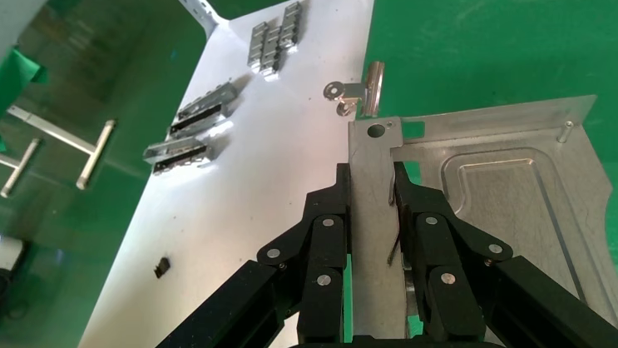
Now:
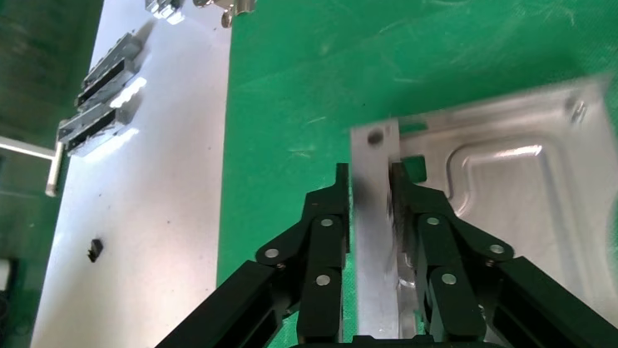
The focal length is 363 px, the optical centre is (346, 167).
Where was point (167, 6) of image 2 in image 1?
[269, 68]
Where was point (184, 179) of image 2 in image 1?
[261, 223]
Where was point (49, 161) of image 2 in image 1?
[87, 155]
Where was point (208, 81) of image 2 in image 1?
[296, 141]
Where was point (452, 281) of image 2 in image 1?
on the gripper
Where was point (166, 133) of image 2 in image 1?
[249, 178]
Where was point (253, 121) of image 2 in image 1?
hidden
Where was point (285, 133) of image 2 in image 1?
hidden
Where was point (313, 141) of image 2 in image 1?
hidden
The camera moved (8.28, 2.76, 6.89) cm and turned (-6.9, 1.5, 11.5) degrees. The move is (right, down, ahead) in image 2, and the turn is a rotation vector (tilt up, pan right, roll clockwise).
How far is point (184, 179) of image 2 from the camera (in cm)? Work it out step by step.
Match in image 1: (261, 223)
Lens distortion: small
Corrected for the turn = (261, 223) rotated by (6.9, -1.5, -11.5) degrees = (261, 196)
Shift in x = 261 - 184 = 77 px
Pixels from centre = 261 - 346 = -85 px
Depth = (focal length * move right - pixels from centre * move ahead) / shift = (363 * 8.28 - (-85) * 6.89) / 77 = (3005.64 - (-585.65)) / 77 = 3591.29 / 77 = 46.6 cm
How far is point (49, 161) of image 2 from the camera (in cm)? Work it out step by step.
Match in image 1: (87, 155)
Lens distortion: small
Corrected for the turn = (87, 155) rotated by (6.9, -1.5, -11.5) degrees = (70, 165)
Shift in x = 70 - 49 = 21 px
Pixels from centre = 70 - 346 = -276 px
Depth = (focal length * move right - pixels from centre * move ahead) / shift = (363 * 8.28 - (-276) * 6.89) / 21 = (3005.64 - (-1901.64)) / 21 = 4907.28 / 21 = 233.7 cm
